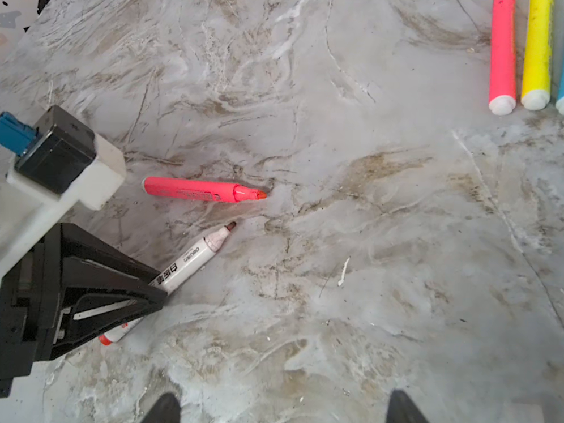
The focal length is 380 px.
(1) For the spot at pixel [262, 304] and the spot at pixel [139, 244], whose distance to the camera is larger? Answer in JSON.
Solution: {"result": "spot at pixel [139, 244]"}
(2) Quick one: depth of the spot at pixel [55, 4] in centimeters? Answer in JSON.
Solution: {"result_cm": 58.4}
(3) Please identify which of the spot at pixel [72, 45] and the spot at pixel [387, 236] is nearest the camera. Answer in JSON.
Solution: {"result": "spot at pixel [387, 236]"}
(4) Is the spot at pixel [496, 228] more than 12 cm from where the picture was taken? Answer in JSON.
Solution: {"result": true}
